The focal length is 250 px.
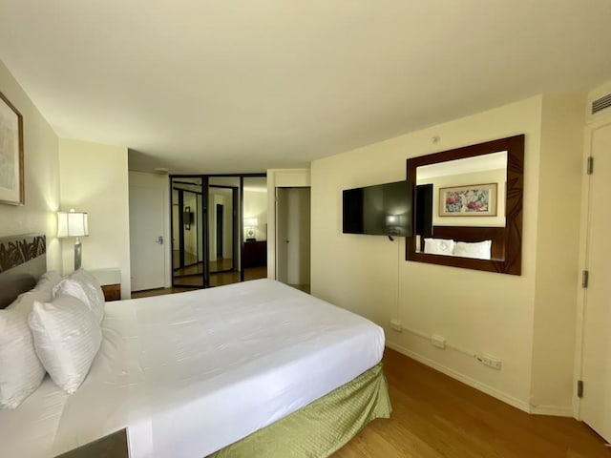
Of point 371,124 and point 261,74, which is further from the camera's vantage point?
point 371,124

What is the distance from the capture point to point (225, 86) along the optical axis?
1752 millimetres

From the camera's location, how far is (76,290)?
1.63 m

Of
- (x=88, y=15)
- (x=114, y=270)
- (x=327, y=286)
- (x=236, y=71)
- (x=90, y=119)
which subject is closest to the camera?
(x=88, y=15)

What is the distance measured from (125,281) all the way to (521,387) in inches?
171

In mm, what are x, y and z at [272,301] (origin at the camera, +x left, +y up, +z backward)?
(312, -684, -2395)

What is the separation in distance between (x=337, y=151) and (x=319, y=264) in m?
1.74

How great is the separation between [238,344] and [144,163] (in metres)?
3.80

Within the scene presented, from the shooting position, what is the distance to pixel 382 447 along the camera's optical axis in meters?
1.62

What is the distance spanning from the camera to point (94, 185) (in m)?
3.14

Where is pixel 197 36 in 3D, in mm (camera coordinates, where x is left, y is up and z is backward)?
(546, 970, -1272)

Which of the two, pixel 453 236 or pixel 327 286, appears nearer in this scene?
pixel 453 236

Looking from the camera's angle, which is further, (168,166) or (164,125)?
(168,166)

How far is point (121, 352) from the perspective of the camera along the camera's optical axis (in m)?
1.47

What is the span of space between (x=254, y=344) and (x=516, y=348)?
6.66 feet

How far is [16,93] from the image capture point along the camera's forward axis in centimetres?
171

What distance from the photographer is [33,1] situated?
1.08 metres

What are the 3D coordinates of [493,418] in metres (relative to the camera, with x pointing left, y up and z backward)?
(-1.39, -1.41, -1.87)

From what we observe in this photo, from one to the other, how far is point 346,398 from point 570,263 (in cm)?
190

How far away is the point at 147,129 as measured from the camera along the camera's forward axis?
259cm

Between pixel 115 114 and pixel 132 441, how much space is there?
2.45 meters

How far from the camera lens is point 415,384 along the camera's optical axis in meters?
2.27

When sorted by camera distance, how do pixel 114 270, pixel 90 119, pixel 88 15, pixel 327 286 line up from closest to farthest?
pixel 88 15 < pixel 90 119 < pixel 114 270 < pixel 327 286
